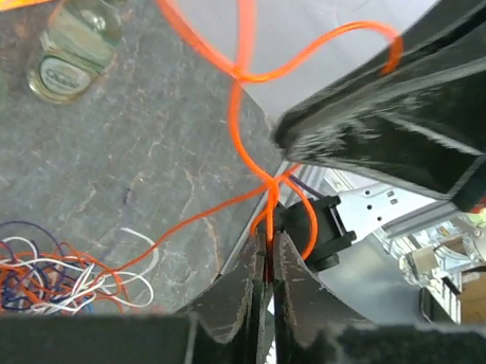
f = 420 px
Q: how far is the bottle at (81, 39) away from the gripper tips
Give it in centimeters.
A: Roughly 34.5 cm.
